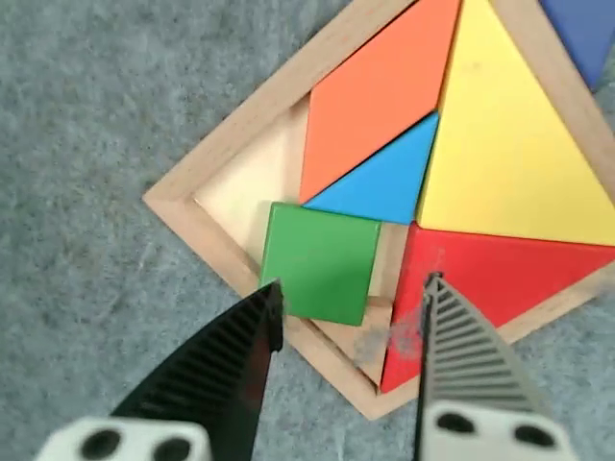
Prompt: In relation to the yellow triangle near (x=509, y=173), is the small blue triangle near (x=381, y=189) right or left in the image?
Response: Left.

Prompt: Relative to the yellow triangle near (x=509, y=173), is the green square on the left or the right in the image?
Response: Left.

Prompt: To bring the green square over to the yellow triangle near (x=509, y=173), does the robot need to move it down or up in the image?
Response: Up.

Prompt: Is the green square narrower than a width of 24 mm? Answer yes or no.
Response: No.

